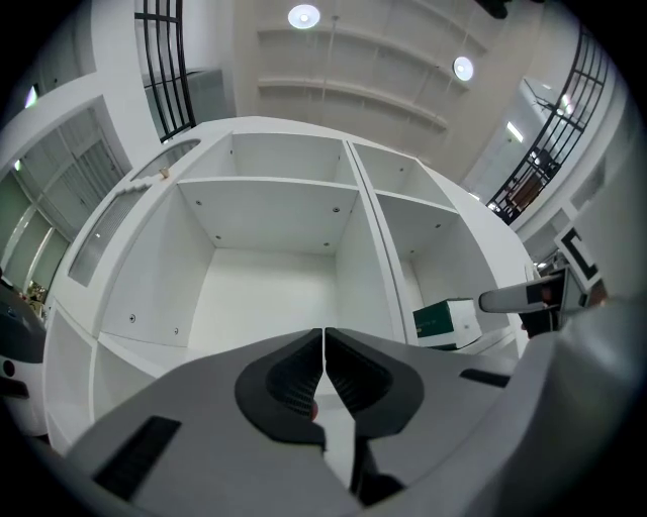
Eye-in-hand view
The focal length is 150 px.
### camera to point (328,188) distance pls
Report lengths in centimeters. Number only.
27.6

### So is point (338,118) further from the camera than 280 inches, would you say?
No

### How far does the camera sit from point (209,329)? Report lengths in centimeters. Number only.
31.2

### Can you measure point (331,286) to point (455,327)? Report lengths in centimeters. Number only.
30.9

